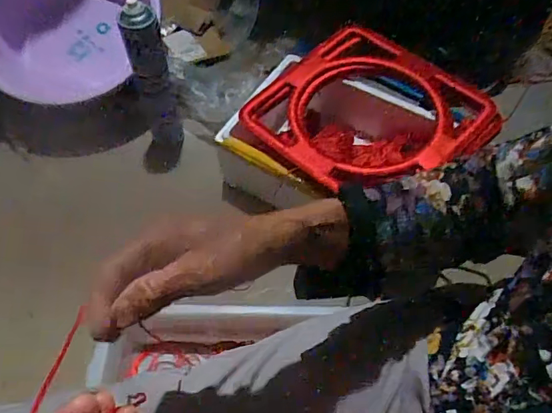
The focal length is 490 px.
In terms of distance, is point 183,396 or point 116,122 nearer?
point 183,396

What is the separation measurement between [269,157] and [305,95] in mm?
175

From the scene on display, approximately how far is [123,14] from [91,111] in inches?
10.68

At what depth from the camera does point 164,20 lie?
1.177 meters

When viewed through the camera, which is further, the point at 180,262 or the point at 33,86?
the point at 33,86

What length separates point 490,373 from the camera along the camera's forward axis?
1.179ft

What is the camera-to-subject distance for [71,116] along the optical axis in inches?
39.75

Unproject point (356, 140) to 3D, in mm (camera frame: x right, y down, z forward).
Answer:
(163, -135, 1005)

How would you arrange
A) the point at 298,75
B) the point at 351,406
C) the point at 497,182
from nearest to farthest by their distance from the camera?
the point at 497,182, the point at 351,406, the point at 298,75

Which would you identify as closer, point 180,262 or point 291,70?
point 180,262

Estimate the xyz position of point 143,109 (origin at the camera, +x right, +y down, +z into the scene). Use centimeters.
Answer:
(-28.1, -20.6, 104.6)

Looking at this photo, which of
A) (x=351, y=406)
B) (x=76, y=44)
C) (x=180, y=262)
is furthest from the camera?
(x=76, y=44)

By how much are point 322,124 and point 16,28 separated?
0.698 metres

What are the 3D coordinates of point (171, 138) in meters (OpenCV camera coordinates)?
(-0.230, -0.149, 1.083)

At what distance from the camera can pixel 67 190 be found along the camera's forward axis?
1.038 m

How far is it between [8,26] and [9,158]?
12.21 inches

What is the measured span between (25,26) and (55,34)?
6.7 cm

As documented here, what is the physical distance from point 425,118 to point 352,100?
5.71 inches

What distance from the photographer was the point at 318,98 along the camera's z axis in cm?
98.4

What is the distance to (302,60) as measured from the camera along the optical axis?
96.6cm

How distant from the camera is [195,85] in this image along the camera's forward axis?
3.502 feet

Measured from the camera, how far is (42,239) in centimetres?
105.5

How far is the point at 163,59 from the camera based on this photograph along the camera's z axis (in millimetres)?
1043
